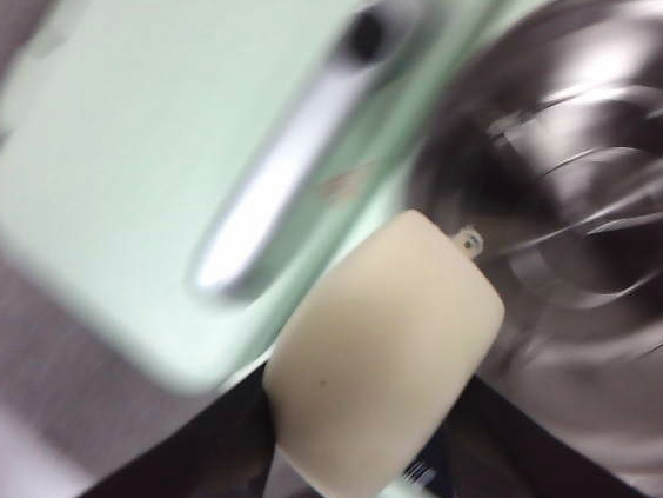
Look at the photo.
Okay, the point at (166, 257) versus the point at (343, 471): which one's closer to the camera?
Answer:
the point at (343, 471)
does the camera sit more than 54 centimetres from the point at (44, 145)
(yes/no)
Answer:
no
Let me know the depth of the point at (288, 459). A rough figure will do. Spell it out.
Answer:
ten centimetres
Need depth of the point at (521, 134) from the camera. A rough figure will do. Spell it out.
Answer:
twenty-four centimetres
